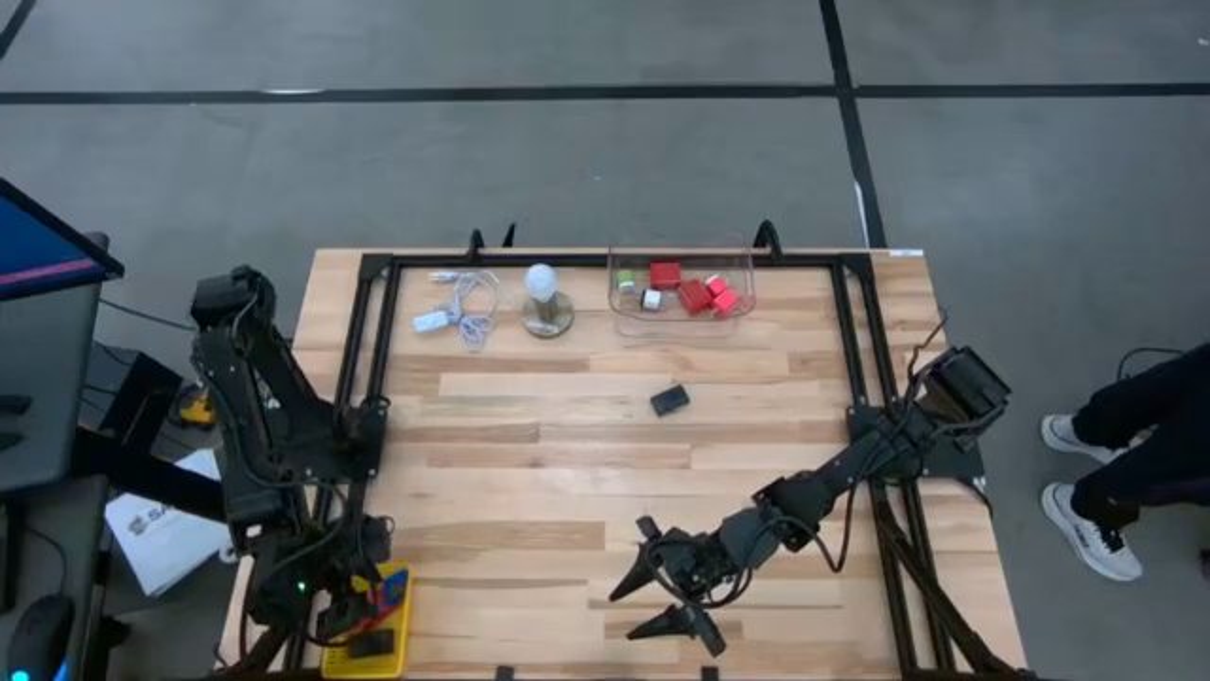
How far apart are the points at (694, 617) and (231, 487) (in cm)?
54.0
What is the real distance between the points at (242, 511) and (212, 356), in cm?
17.7
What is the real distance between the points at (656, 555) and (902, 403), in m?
0.34
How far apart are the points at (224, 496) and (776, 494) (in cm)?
64.0
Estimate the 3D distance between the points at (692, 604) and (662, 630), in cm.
4.7
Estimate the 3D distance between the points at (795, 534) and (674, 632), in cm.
18.5
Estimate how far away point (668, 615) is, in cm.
69.5
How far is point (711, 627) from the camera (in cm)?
66.2
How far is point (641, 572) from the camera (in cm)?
75.1
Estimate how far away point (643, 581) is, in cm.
76.4
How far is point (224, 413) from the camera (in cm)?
67.9
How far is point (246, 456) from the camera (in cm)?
68.1
